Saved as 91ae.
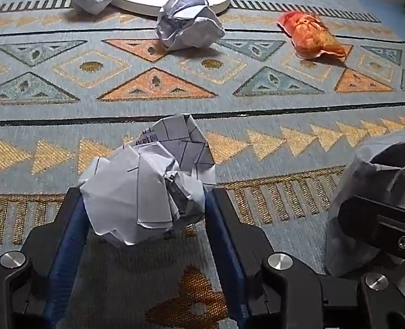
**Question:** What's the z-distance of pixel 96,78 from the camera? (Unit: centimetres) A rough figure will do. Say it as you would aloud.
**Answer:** twenty-three centimetres

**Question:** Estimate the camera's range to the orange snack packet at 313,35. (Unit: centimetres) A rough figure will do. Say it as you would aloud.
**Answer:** thirty centimetres

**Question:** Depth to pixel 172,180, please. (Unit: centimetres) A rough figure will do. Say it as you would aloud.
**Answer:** eleven centimetres

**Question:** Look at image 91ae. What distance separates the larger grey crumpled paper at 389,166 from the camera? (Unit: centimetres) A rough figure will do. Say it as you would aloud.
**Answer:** fourteen centimetres

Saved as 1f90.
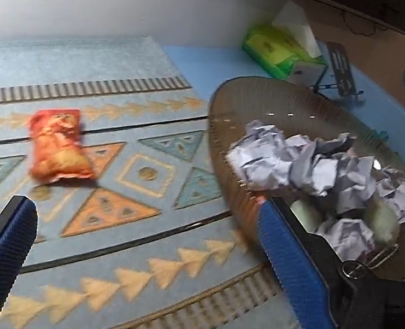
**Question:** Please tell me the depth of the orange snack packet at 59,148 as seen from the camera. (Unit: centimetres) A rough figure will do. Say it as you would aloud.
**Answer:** twenty-six centimetres

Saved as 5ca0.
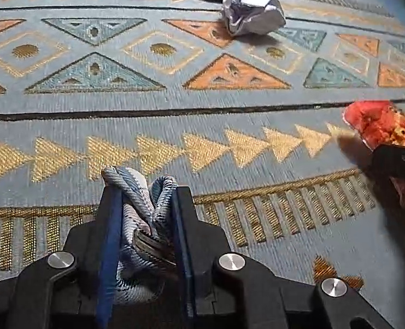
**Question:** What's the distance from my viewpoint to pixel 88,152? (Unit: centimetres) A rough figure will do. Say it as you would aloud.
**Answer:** sixteen centimetres

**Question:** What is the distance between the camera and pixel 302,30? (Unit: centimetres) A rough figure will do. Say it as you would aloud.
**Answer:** thirty-one centimetres

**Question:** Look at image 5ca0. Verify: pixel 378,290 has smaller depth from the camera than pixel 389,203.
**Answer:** yes

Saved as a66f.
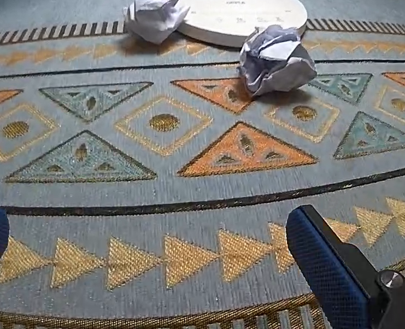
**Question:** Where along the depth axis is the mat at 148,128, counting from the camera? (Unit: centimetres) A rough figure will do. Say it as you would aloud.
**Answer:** twenty-one centimetres

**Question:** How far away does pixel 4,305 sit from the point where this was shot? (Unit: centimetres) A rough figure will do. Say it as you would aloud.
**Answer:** twelve centimetres

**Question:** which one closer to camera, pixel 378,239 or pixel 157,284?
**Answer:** pixel 157,284

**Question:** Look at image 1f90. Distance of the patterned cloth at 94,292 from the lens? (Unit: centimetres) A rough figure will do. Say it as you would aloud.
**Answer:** twenty-one centimetres

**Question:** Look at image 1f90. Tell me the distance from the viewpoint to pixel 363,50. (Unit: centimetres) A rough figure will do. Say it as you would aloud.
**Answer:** eighty-six centimetres

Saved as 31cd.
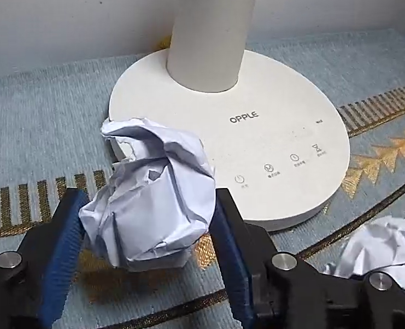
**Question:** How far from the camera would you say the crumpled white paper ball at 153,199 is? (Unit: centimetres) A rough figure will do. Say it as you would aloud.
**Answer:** ten centimetres

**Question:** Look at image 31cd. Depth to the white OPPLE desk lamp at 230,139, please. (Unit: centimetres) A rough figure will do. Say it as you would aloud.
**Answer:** nineteen centimetres

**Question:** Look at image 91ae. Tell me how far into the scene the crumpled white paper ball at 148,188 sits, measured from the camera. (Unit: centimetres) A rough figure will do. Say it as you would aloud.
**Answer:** eleven centimetres

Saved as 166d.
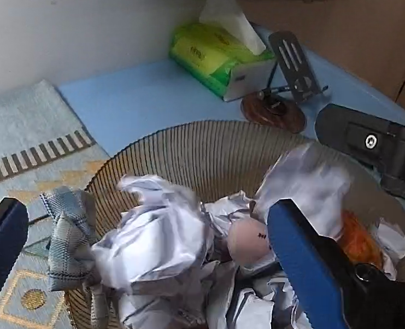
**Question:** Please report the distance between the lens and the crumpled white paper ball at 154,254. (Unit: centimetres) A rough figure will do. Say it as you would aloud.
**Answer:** fourteen centimetres

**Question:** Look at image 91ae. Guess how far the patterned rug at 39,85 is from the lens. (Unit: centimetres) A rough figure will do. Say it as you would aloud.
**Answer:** twenty-two centimetres

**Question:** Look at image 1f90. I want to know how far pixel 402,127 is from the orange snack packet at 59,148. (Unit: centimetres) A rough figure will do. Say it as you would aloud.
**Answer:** fifty-one centimetres

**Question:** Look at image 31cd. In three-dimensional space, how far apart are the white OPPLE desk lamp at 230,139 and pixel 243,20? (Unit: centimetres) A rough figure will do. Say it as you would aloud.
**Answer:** seven centimetres

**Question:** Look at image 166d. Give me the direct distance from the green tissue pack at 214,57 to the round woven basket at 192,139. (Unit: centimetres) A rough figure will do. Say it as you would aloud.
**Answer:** twenty centimetres

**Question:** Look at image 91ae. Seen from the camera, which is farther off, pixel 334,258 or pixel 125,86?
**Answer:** pixel 125,86

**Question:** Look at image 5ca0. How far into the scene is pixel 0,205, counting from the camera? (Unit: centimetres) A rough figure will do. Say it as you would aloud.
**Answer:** thirteen centimetres

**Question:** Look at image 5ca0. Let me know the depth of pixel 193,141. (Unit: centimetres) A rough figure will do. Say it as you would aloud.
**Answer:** nineteen centimetres

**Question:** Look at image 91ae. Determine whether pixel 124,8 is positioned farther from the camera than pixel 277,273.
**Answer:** yes

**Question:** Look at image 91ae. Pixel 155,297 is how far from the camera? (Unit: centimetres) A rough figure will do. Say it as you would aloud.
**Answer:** fourteen centimetres

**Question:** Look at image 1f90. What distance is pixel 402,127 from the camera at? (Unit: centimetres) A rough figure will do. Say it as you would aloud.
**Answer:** forty-eight centimetres

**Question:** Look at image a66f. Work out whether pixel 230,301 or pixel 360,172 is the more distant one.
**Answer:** pixel 360,172

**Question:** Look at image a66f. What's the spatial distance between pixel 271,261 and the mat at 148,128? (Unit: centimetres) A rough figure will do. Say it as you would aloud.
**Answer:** eleven centimetres

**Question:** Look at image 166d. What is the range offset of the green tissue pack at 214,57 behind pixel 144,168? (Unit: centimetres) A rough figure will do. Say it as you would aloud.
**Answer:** nineteen centimetres

